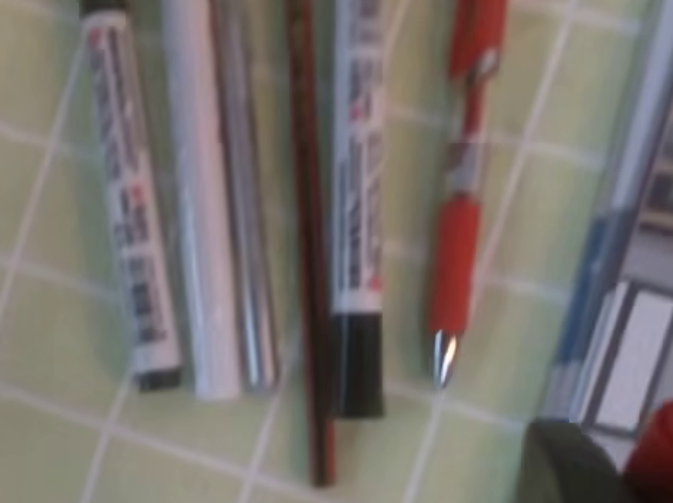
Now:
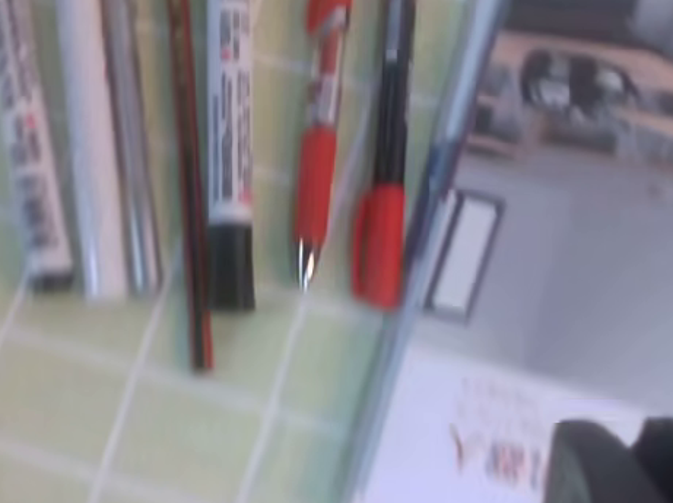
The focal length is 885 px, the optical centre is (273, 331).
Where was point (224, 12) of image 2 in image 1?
[354, 61]
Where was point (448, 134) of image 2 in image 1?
[622, 209]
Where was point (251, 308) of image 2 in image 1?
[380, 414]
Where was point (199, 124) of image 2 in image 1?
[321, 194]
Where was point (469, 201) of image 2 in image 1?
[643, 294]
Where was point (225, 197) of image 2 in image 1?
[352, 285]
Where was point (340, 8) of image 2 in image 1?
[490, 50]
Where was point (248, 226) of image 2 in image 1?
[378, 315]
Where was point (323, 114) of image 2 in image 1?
[466, 182]
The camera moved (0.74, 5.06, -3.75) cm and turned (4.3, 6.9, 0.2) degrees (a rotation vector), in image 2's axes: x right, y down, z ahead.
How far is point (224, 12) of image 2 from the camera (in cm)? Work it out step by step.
Match in image 1: (354, 61)
Lens distortion: small
Corrected for the turn = (354, 61) rotated by (-4.3, -6.9, -0.2) degrees = (246, 133)
Parallax in y = 133 - 12 = 121 px
Pixels from centre = 133 - 331 = -198 px
Depth = (focal length × move down - pixels from centre × move ahead) / parallax = (885 × 5.06 - (-198) × (-3.75)) / 121 = (4478.1 - 742.5) / 121 = 3735.6 / 121 = 30.9 cm
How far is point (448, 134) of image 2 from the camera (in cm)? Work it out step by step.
Match in image 1: (622, 209)
Lens distortion: small
Corrected for the turn = (622, 209) rotated by (-4.3, -6.9, -0.2) degrees = (502, 279)
Parallax in y = 279 - 134 = 145 px
Pixels from centre = 279 - 331 = -52 px
Depth = (focal length × move down - pixels from centre × move ahead) / parallax = (885 × 5.06 - (-52) × (-3.75)) / 145 = (4478.1 - 195) / 145 = 4283.1 / 145 = 29.5 cm
